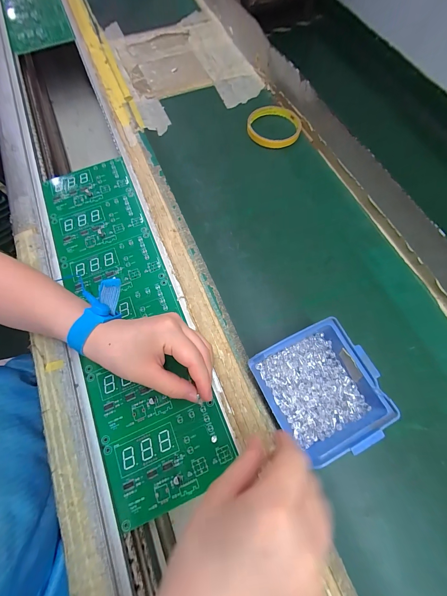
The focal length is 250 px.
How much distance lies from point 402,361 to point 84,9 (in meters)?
1.004

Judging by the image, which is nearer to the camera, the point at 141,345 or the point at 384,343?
the point at 141,345

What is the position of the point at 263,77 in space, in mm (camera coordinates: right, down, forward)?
(72, -402, 459)

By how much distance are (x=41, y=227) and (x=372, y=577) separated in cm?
52.3

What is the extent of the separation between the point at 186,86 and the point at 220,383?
1.720ft

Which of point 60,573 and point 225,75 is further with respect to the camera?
point 225,75

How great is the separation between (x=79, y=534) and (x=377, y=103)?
7.225 feet

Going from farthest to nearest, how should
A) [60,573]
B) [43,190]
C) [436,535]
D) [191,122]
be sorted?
1. [191,122]
2. [43,190]
3. [60,573]
4. [436,535]

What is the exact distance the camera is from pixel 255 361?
0.804 feet

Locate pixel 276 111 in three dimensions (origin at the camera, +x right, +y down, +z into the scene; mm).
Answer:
(89, -312, 420)

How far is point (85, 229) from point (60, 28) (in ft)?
1.914

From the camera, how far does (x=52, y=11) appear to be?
25.32 inches

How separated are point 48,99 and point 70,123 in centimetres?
9.6

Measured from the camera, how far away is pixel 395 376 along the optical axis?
0.273m

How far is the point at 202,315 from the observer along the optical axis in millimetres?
297

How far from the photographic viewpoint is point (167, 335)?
0.723ft

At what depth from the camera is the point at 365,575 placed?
0.697ft

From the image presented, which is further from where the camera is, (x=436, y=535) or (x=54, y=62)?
(x=54, y=62)

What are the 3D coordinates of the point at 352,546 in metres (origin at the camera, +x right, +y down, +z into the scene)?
(0.113, 0.216, 0.219)

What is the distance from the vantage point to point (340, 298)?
30.4cm

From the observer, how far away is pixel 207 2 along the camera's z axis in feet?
2.031

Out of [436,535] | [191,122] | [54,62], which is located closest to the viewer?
[436,535]

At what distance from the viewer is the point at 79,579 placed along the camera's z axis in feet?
0.708
